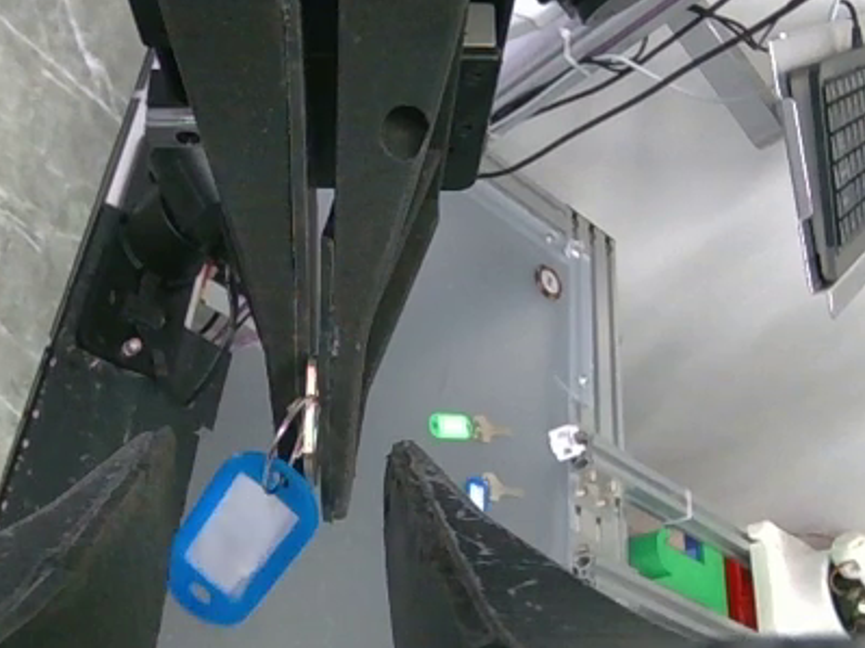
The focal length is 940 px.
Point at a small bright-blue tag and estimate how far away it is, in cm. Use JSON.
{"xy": [252, 523], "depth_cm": 17.7}
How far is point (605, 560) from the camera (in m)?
0.865
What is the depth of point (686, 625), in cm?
89.7
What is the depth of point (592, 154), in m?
1.117
